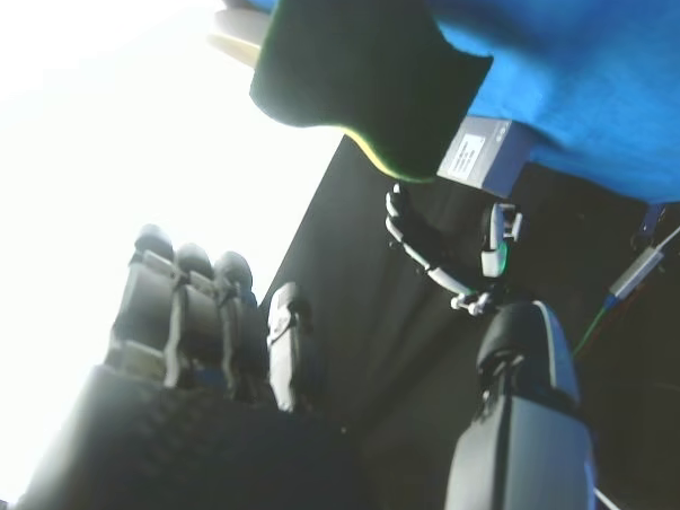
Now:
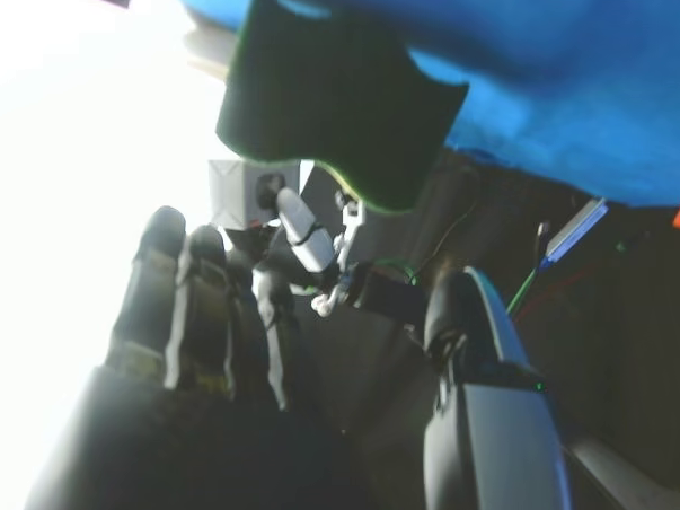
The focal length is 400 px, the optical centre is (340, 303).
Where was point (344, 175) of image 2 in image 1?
[369, 140]
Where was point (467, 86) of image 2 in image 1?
[491, 58]
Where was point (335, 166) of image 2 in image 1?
[361, 133]
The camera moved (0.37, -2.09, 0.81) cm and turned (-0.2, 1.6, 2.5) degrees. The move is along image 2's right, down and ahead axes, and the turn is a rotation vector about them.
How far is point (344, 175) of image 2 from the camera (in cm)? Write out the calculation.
Same point in image 1: (369, 140)
Lens distortion: small
Without the rotation = (369, 140) rotated by (0.2, -1.6, -2.5) degrees = (351, 138)
Shift in y = 138 − 175 = -37 px
Pixels from centre = 138 − 303 = -165 px
Depth = (focal length × move down − pixels from centre × move ahead) ÷ shift = (400 × (-2.09) − (-165) × 0.81) ÷ (-37) = (-836 − (-133.65)) ÷ (-37) = -702.35 ÷ (-37) = 19.0 cm
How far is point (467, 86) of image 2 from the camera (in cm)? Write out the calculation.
Same point in image 1: (491, 58)
Lens distortion: too large to triangulate
Depth by eye ≈ 17.7 cm
